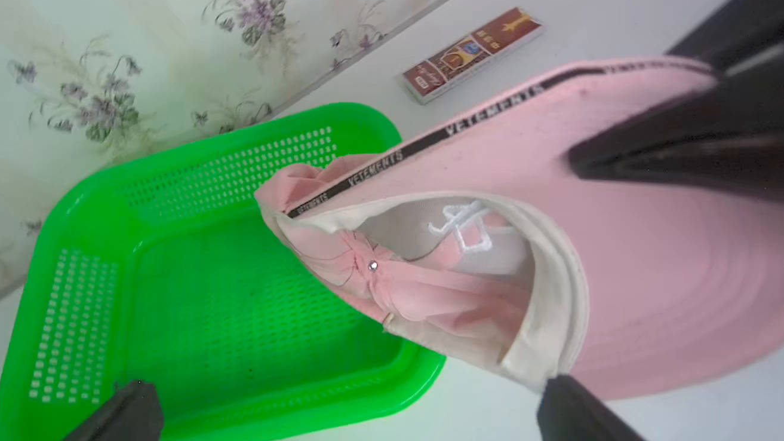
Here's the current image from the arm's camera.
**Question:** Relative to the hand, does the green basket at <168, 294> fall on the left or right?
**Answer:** Left.

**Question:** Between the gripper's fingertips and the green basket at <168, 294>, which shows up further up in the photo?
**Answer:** The green basket at <168, 294>.

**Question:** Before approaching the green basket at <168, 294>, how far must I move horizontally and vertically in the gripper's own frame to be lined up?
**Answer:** Left: 20 cm, then down: 23 cm.

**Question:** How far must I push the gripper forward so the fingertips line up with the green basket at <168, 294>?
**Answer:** 28 cm.

